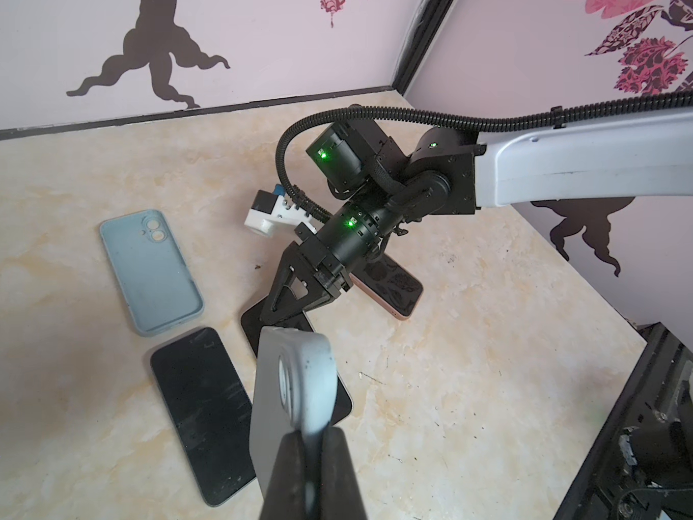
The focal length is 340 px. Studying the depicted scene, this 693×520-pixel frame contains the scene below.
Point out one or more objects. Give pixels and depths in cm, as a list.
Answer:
- light blue phone case [292, 385]: 9.2 cm
- blue-edged phone [204, 416]: 31.5 cm

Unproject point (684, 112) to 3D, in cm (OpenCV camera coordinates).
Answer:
(22.0, -9.1, 25.3)

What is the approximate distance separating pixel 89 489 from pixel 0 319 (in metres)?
0.176

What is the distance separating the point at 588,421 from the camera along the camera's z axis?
1.688ft

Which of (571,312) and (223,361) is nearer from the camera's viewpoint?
(223,361)

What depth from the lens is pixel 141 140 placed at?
0.472m

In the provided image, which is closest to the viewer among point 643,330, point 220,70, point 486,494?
point 486,494

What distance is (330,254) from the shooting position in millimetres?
340

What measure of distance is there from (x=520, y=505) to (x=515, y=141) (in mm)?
369

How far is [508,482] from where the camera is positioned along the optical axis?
16.45 inches

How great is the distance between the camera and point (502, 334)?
21.41 inches

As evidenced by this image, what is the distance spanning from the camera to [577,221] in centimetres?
75.9

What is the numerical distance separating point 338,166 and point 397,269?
0.212m

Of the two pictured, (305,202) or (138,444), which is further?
(305,202)

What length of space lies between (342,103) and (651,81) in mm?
527

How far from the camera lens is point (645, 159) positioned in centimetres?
26.4

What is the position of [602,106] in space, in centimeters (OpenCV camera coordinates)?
(19.0, -10.8, 28.1)

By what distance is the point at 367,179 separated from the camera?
14.29 inches
